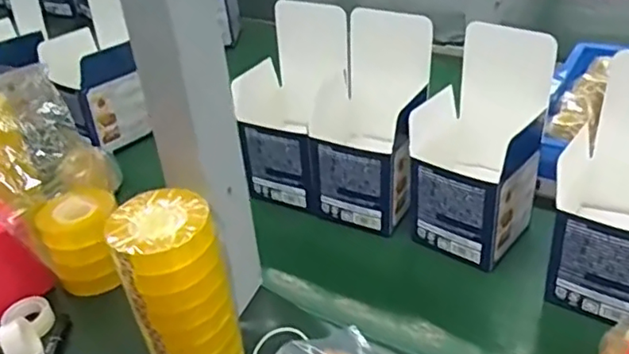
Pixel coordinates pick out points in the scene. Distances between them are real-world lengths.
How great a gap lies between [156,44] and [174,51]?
0.047 ft

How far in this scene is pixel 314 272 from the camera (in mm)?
768

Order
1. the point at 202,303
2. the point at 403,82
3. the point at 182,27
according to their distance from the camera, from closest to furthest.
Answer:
the point at 182,27
the point at 202,303
the point at 403,82

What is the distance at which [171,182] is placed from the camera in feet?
1.346

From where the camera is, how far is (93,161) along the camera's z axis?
60.5 centimetres

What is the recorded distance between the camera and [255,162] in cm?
60.3

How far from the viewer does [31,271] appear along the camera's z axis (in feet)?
1.702

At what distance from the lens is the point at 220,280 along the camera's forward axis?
15.61 inches

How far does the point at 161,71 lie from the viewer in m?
0.366

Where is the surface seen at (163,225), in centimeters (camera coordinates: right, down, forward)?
(-9.3, 3.0, 38.2)

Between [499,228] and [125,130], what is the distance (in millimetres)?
428

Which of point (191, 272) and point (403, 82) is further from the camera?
point (403, 82)

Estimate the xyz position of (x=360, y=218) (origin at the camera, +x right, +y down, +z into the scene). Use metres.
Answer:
(0.042, 0.038, 0.563)

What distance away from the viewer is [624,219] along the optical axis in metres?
0.498

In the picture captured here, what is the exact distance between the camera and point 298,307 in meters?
0.486

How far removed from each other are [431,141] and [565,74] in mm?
242

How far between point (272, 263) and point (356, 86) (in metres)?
0.271

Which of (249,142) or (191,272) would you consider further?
(249,142)

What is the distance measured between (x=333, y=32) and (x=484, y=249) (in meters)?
0.231

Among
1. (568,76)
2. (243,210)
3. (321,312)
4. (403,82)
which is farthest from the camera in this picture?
(568,76)

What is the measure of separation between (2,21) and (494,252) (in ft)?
1.958

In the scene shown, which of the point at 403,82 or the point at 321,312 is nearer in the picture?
the point at 321,312

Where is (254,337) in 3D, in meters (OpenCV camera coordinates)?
(-0.045, 0.122, 0.468)
